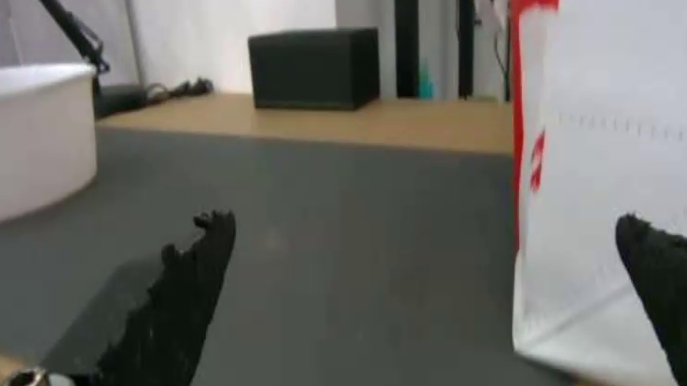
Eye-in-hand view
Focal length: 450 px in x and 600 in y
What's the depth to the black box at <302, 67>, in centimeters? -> around 77.3 centimeters
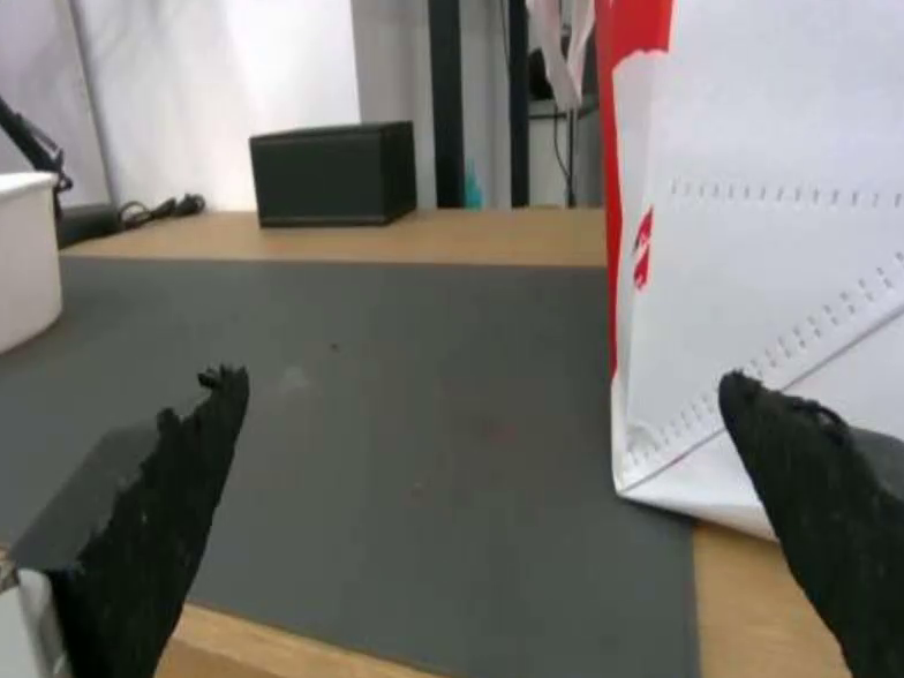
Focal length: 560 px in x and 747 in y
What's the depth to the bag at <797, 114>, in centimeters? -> around 17.3 centimeters
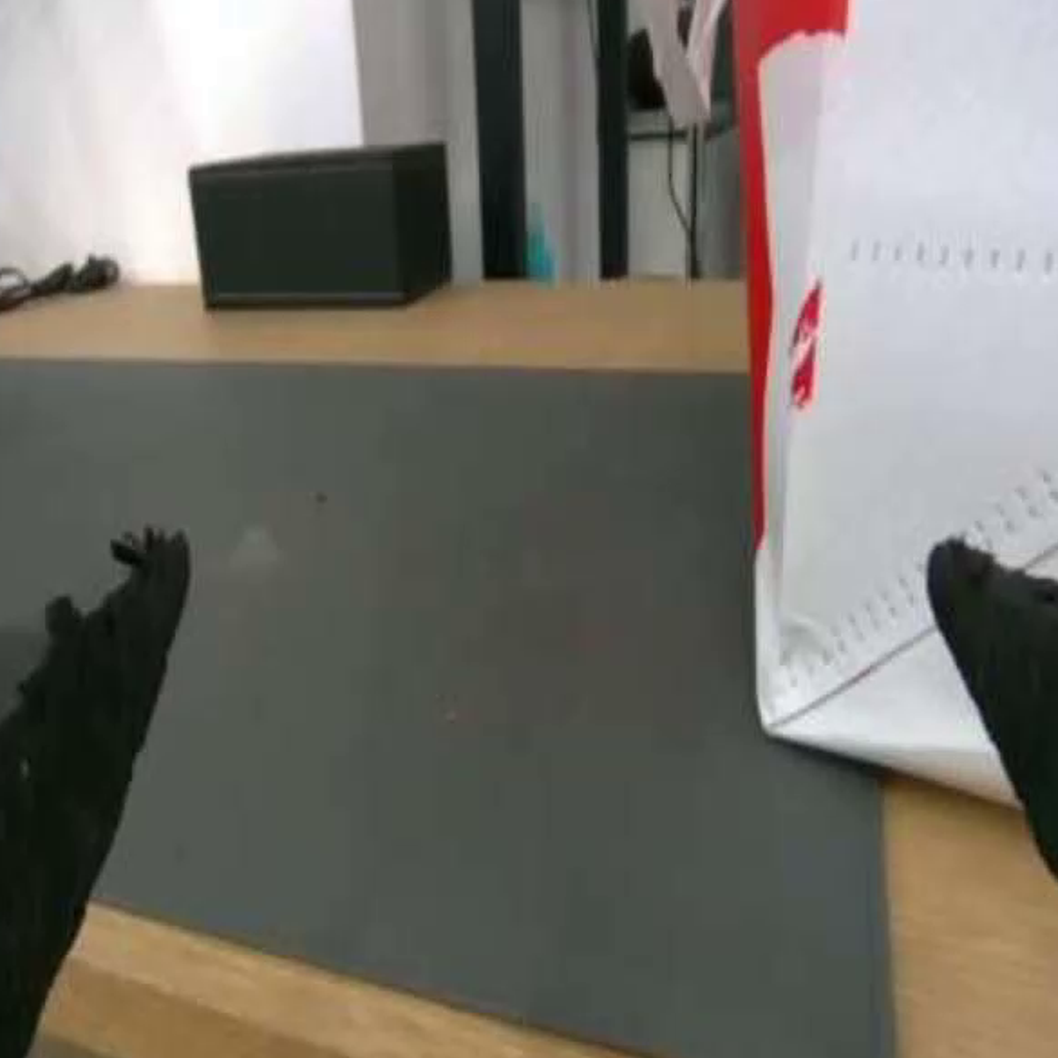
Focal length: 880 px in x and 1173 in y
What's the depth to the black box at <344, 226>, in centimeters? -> around 74.3 centimeters
